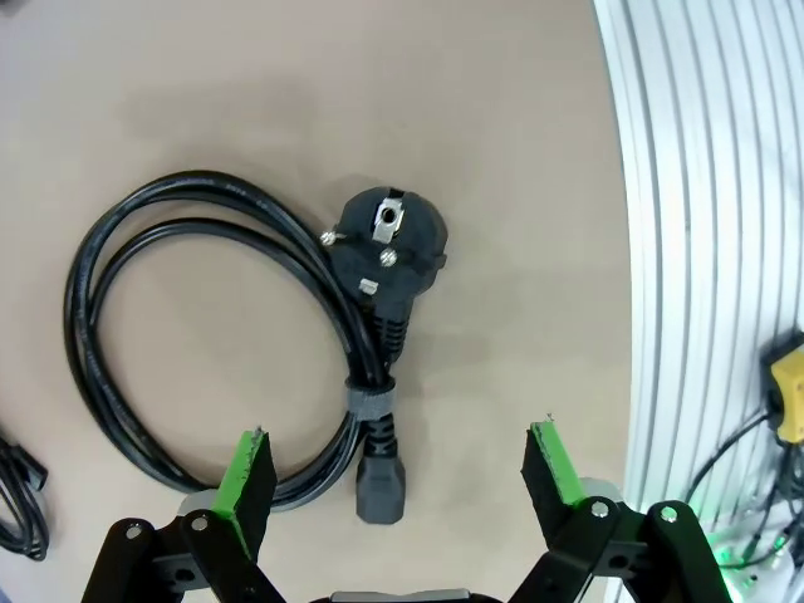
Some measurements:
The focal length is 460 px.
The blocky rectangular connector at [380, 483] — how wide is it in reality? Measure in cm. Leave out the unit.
2.1
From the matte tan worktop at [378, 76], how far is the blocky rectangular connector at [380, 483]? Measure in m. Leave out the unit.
0.165
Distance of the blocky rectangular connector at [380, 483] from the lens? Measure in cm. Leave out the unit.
18.6
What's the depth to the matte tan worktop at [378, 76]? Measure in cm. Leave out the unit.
15.7
